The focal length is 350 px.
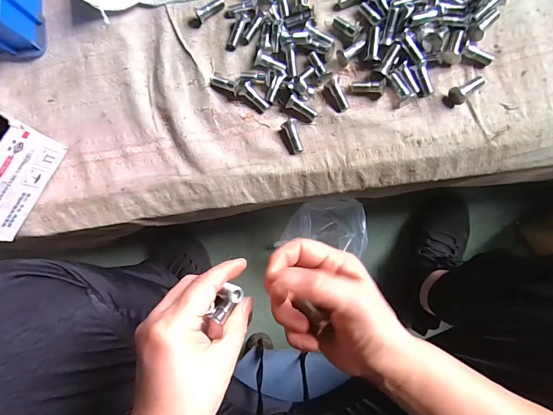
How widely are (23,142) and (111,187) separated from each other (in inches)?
3.68

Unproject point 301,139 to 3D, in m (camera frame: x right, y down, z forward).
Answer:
(0.027, -0.075, 0.380)

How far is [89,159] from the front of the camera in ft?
1.325

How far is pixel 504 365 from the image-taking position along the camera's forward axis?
33.3cm

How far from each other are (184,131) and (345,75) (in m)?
0.192

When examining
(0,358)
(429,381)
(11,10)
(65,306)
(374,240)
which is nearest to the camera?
(429,381)

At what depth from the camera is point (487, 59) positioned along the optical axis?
1.214 feet

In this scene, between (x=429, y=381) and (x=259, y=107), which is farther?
(x=259, y=107)

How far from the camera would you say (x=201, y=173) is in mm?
383

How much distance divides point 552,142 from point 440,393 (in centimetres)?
30.5

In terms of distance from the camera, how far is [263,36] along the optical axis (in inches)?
15.57

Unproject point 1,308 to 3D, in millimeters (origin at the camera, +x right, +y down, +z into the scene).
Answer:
(-239, 87, 296)

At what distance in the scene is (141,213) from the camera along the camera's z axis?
16.00 inches

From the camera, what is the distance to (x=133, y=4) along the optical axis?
411 mm

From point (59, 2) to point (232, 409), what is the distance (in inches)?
21.12

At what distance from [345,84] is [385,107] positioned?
0.165ft

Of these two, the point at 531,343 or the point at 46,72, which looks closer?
the point at 531,343

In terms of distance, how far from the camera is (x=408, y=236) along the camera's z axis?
0.661 meters

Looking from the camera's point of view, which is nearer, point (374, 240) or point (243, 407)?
point (243, 407)

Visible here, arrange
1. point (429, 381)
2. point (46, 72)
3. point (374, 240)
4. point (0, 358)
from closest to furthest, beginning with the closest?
1. point (429, 381)
2. point (0, 358)
3. point (46, 72)
4. point (374, 240)

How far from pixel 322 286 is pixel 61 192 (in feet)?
1.119

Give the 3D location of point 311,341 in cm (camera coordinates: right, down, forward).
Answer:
(2.6, 9.8, 25.4)

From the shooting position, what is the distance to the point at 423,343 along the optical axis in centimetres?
24.5
